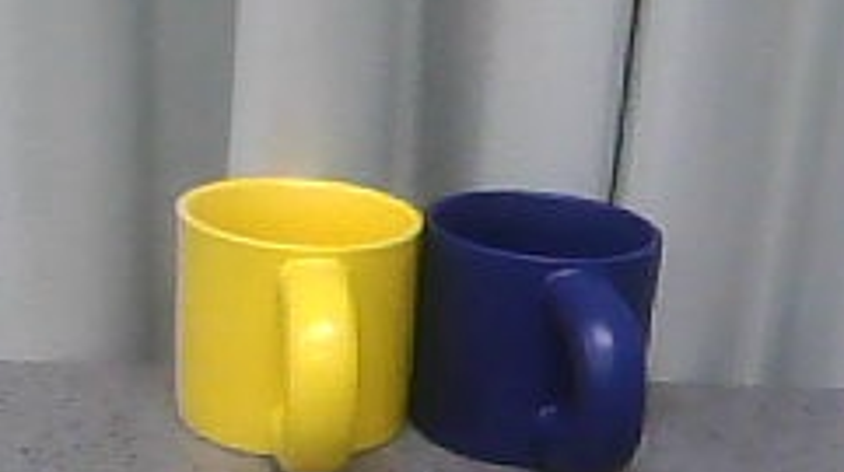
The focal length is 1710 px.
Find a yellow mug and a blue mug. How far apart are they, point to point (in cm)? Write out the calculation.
Yellow mug: at (295, 291), depth: about 57.1 cm
Blue mug: at (537, 284), depth: about 59.0 cm
Difference in the image plane: about 8.1 cm
Depth difference = 59.0 - 57.1 = 1.9 cm
Distance = sqrt(difference in the image plane^2 + depth difference^2) = sqrt(8.1^2 + 1.9^2) = 8.3 cm
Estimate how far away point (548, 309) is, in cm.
58.9
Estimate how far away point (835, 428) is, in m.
0.69
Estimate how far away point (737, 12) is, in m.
0.66
